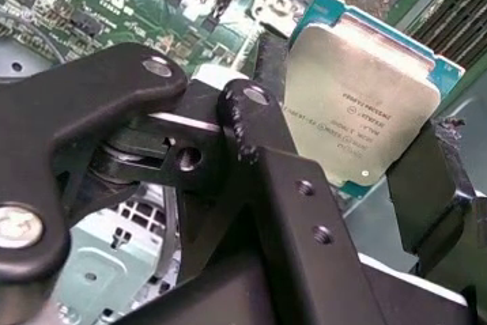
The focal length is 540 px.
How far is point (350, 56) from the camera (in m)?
0.138
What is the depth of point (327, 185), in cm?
8.9
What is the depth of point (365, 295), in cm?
7.1
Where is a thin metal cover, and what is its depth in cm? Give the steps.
Position in the image: (361, 102)
Edges: (288, 56), (407, 147)
Size in pixels = sqrt((407 - 288)^2 + (147 - 56)^2) = 150 px
Physical size ≈ 4.3 cm
Distance from the camera = focal length * physical size / size in pixels = 540 * 4.3 / 150 = 15.5 cm
